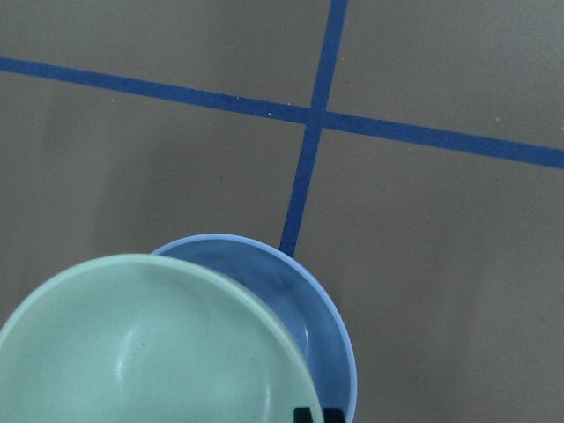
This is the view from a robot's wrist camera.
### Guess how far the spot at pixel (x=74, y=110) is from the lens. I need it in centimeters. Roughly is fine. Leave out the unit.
28

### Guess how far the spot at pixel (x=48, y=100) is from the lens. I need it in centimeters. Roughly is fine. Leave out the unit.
29

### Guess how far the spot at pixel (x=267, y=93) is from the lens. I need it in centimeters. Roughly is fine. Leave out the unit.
25

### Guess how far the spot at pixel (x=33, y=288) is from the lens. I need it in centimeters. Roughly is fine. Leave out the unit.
29

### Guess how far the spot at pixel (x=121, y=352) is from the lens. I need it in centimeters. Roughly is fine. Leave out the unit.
19

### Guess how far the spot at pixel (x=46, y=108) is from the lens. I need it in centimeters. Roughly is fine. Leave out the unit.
29

